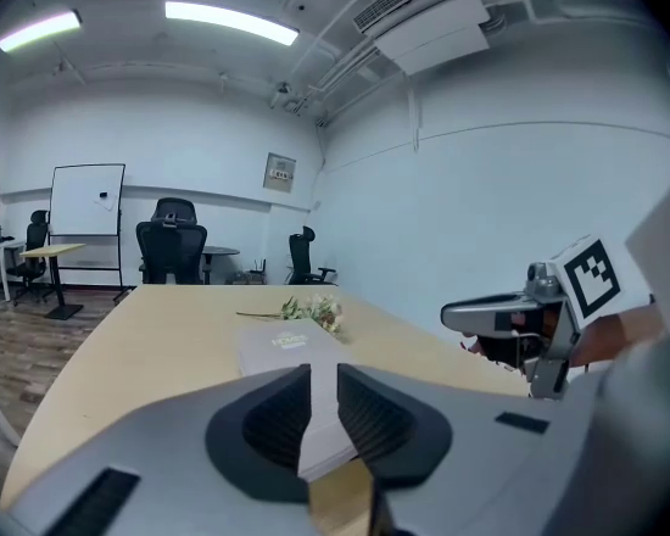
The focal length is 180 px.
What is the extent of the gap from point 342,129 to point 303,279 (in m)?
2.358

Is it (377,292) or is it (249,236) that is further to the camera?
(249,236)

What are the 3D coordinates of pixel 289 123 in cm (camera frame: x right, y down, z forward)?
(-68.9, -231.8, 245.2)

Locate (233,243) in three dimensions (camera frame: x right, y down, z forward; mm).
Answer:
(-1517, -386, 2503)

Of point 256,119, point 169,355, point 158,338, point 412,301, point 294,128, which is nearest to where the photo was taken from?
point 169,355

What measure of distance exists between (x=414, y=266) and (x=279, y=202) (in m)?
2.171

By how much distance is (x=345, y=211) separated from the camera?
7.810ft

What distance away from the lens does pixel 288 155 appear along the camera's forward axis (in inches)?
101.73

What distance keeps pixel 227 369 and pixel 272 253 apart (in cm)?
271.1

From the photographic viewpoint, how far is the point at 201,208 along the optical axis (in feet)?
7.022

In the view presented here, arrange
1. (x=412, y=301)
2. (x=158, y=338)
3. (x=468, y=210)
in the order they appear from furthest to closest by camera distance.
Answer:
1. (x=412, y=301)
2. (x=468, y=210)
3. (x=158, y=338)

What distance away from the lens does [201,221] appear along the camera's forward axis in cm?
217.6

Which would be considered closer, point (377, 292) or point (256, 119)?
point (377, 292)

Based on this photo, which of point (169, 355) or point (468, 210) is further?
point (468, 210)

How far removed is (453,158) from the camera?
1267mm

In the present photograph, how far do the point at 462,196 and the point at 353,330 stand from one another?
1372 mm

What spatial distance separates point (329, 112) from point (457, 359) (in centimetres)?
346.0

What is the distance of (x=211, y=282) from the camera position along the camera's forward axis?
239.5 centimetres

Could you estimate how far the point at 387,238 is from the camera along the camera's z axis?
1830 millimetres

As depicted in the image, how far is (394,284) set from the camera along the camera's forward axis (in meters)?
1.751

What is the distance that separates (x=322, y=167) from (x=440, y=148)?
6.689 ft

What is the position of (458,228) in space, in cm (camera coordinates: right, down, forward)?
(95.1, -30.8, 127.1)

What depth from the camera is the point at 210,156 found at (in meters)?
1.968
